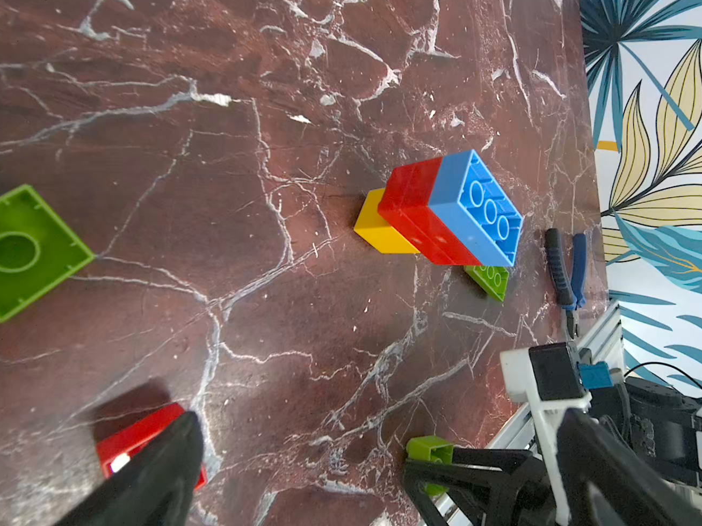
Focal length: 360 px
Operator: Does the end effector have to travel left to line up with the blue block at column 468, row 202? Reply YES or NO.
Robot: NO
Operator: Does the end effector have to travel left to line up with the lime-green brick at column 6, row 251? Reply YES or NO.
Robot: YES
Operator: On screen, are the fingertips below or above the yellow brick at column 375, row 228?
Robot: below
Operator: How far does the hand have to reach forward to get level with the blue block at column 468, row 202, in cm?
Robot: 10.9cm
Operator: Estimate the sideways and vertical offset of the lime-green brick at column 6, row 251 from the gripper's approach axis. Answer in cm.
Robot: left 13.0cm, then up 2.3cm
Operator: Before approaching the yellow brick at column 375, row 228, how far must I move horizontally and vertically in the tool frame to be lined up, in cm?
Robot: left 0.3cm, then down 2.6cm
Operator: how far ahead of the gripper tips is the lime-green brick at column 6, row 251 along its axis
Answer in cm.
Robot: 4.5cm
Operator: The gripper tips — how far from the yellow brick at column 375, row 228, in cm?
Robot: 15.3cm
